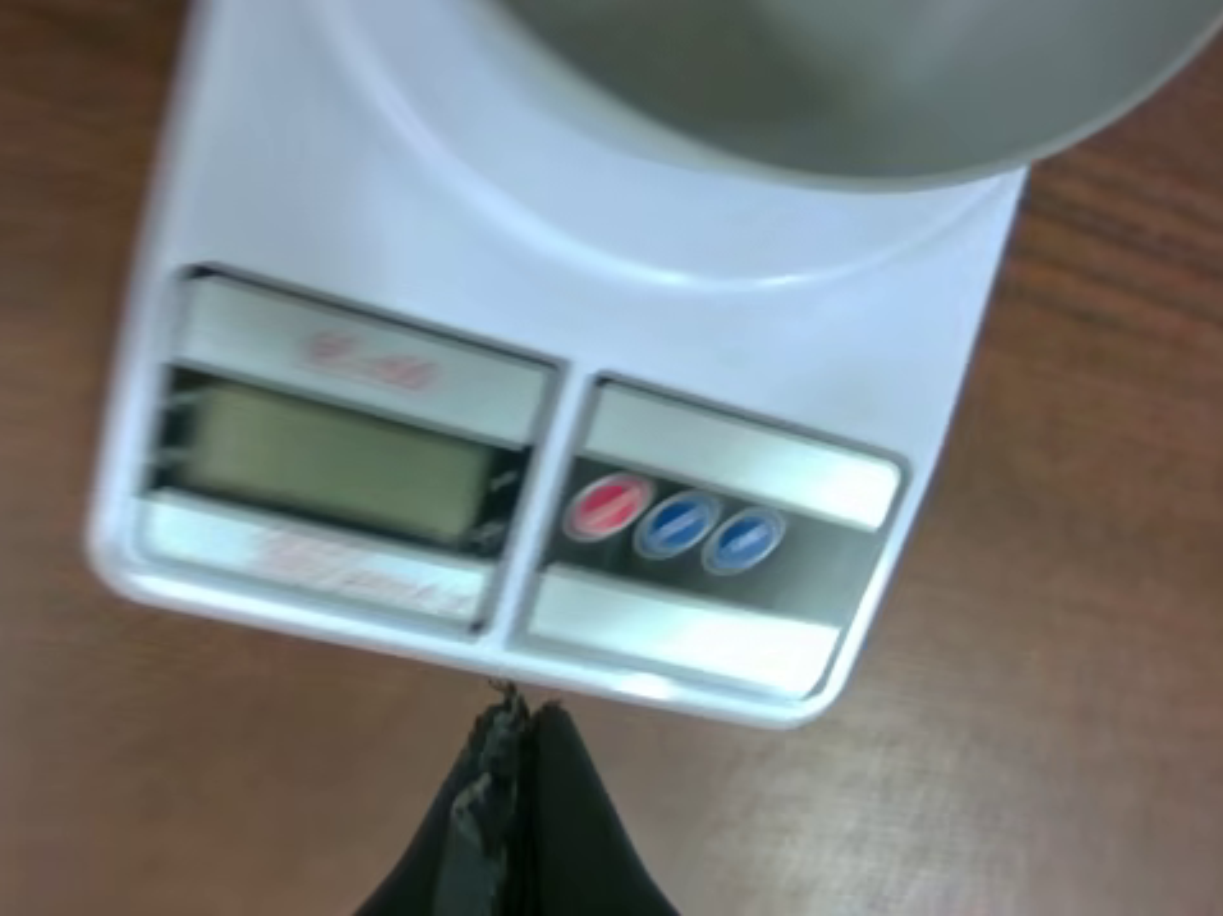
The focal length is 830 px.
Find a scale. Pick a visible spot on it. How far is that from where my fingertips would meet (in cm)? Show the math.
Where the fingertips would meet: at (533, 750), depth ≈ 9.5 cm
Scale: at (536, 374), depth ≈ 15.2 cm
Forward = object depth - fingertip depth = 15.2 - 9.5 = 5.7 cm
Right of the fingertips ≈ 0.0 cm
Down from the fingertips ≈ -4.9 cm
Total distance = sqrt(forward^2 + right^2 + down^2) = sqrt(5.7^2 + 0.0^2 + (-4.9)^2) = 7.5 cm
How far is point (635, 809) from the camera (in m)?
0.191
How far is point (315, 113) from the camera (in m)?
0.138
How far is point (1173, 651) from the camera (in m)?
0.210
